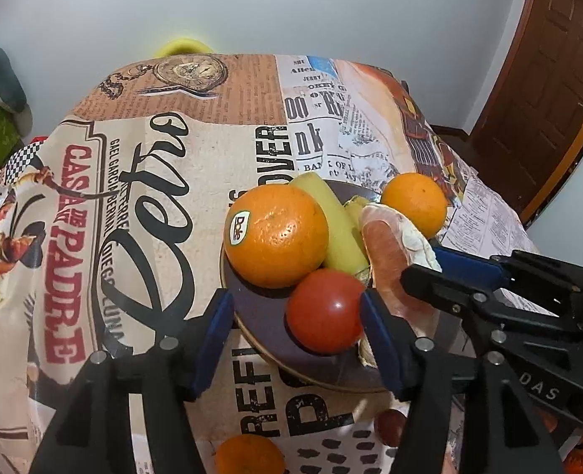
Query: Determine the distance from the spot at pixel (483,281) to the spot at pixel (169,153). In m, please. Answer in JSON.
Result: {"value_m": 0.294}
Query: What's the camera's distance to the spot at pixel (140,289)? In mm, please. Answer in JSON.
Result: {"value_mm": 160}
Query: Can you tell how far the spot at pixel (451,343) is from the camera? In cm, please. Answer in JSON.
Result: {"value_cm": 14.7}
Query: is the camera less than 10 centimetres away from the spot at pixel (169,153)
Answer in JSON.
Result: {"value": false}
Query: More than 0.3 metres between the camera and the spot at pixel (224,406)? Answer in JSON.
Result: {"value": false}
